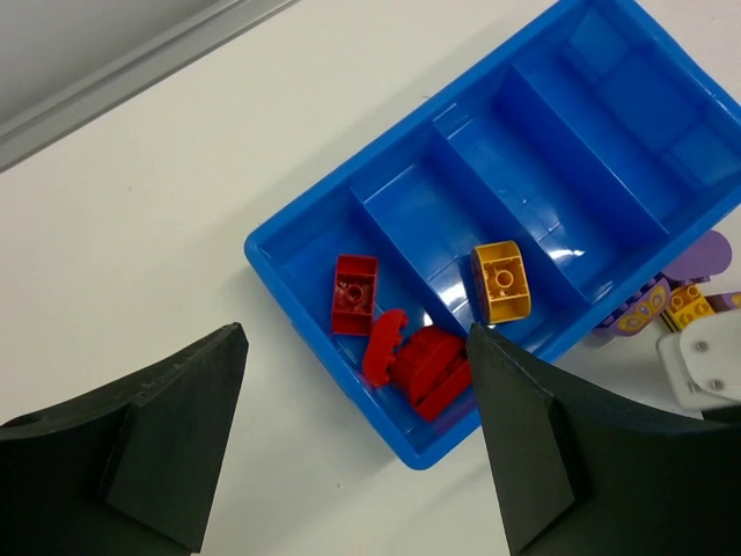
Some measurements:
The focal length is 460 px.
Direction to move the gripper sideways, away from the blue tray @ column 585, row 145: left.
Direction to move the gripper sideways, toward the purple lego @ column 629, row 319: right.
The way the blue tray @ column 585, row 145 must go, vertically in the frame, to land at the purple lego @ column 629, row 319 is down.
